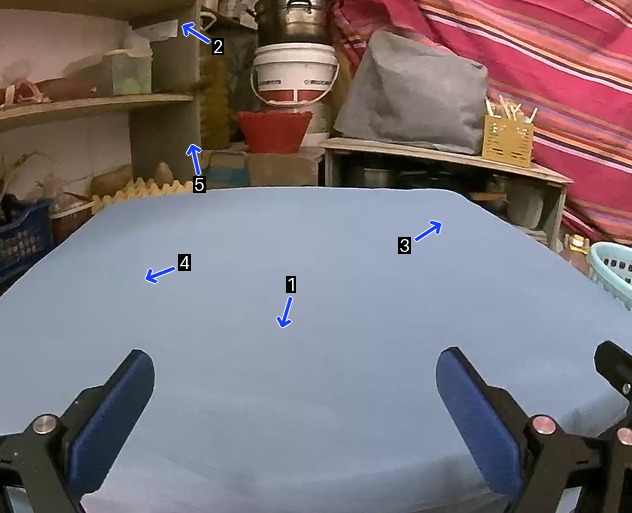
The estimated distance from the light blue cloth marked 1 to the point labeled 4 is 16.4 cm.
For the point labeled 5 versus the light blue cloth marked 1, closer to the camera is the light blue cloth marked 1.
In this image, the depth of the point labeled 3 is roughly 49.4 cm.
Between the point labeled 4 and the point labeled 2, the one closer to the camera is the point labeled 4.
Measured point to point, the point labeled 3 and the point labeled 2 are 85.1 cm apart.
